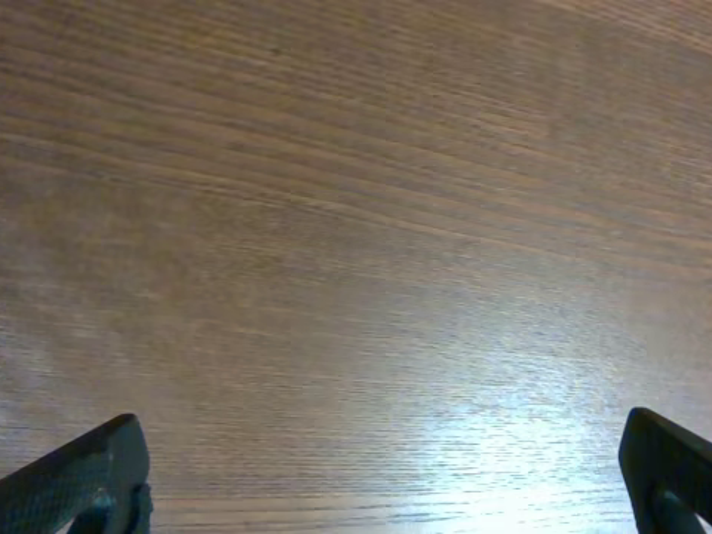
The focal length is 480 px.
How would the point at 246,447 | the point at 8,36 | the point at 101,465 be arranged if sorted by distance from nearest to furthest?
the point at 101,465 → the point at 8,36 → the point at 246,447

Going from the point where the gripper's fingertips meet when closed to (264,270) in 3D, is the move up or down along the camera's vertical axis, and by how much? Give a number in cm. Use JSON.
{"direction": "up", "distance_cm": 3.2}

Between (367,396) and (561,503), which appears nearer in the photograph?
(367,396)

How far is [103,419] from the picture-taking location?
215 mm

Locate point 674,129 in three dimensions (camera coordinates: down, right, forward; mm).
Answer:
(-66, 152, 219)

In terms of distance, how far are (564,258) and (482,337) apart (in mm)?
55

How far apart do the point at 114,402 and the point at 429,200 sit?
6.37 inches

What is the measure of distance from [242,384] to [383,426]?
2.82 inches

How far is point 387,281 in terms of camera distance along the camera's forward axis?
218 mm

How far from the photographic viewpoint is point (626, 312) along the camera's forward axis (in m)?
0.24

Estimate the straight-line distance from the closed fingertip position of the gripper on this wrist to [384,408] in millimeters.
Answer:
145

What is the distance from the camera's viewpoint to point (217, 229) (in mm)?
201

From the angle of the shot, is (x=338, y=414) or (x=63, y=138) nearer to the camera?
(x=63, y=138)

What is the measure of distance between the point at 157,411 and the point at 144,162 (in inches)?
4.25

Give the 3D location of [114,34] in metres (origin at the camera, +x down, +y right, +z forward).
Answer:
(-0.083, -0.086, 0.177)

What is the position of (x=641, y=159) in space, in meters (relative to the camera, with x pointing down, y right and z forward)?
(-0.052, 0.137, 0.221)

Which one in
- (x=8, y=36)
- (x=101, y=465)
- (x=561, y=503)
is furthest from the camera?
(x=561, y=503)

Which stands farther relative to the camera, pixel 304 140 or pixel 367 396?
pixel 367 396

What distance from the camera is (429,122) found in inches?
7.94

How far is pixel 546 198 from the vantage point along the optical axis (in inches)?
8.62

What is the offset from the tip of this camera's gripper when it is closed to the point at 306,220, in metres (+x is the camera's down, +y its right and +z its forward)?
(-0.054, -0.026, 0.110)

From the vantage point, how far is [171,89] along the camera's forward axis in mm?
185

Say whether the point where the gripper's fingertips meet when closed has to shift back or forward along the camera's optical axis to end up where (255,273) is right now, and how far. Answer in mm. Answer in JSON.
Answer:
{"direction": "forward", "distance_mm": 113}

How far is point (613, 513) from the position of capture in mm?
279

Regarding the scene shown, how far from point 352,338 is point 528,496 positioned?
0.14 m

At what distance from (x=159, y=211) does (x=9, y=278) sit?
0.06m

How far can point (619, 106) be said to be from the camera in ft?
0.70
